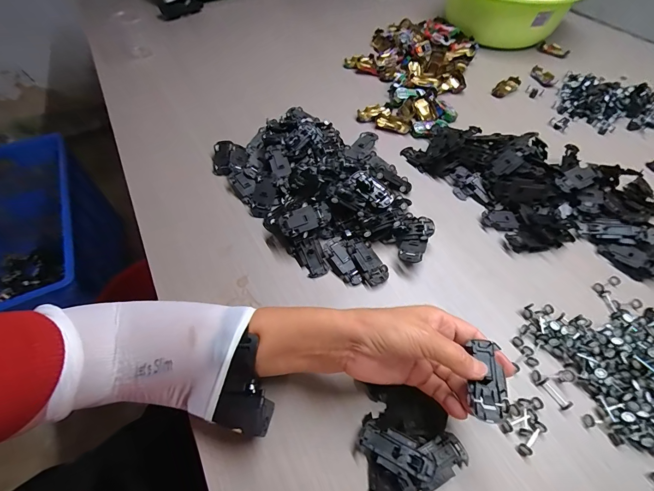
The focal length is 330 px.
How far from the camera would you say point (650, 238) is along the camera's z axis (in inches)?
15.92

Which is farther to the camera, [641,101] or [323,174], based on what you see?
[641,101]

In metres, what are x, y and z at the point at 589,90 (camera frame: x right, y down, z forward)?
(0.501, -0.296, 0.621)

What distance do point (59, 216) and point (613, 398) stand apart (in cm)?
162.4

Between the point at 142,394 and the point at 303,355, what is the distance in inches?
6.05

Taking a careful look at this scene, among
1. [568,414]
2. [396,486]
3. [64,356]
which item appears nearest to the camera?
[64,356]

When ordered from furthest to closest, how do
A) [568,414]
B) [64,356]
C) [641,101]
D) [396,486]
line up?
[641,101] > [568,414] > [396,486] > [64,356]

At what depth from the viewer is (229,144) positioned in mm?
527

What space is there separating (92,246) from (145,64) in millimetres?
897

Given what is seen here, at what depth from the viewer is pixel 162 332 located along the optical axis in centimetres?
29.0

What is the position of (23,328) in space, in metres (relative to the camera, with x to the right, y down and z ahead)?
(-0.224, 0.062, 0.241)

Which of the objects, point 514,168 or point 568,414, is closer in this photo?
point 568,414

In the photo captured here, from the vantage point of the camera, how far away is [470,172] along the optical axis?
0.49 m

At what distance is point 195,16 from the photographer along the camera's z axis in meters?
0.89

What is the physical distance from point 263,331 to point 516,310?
0.29 meters

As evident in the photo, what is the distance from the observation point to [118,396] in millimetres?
295

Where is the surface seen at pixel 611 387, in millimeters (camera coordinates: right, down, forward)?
(277, 138, 318)

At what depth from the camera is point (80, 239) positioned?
1309 mm

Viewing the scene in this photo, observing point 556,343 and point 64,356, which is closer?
point 64,356

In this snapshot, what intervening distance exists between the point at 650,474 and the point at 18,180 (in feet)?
5.48

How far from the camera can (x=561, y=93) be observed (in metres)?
0.64

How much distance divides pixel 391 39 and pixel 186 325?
76.8 centimetres

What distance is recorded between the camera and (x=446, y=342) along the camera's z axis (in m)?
0.26
